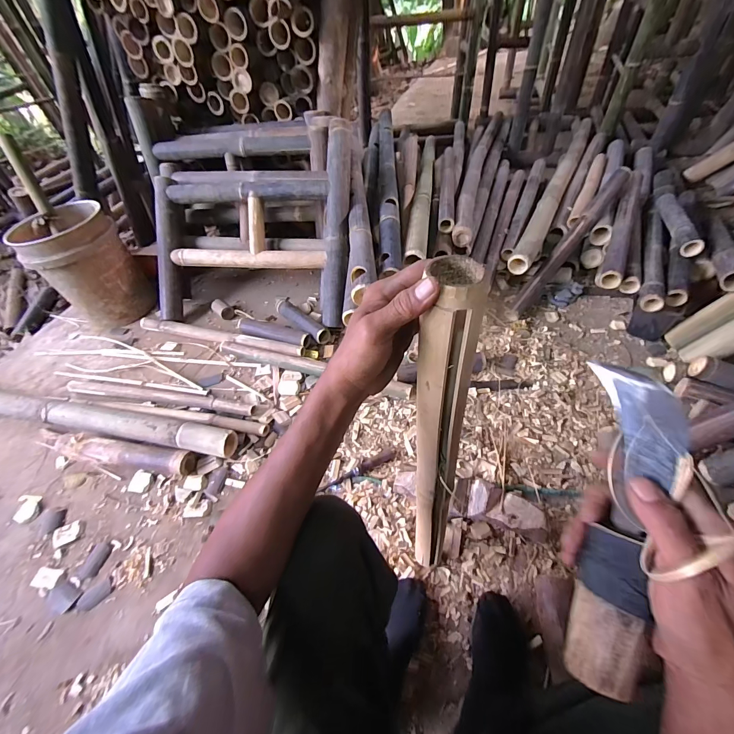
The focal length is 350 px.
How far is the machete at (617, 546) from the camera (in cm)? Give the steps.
Opposite edges: (643, 374), (617, 700)
True size ≈ 24.8 cm
Size in the image = √((643 - 617)² + (700 - 374)²) = 327 px
Distance = focal length × true size / size in the image = 350 × 24.8 / 327 = 26.5 cm
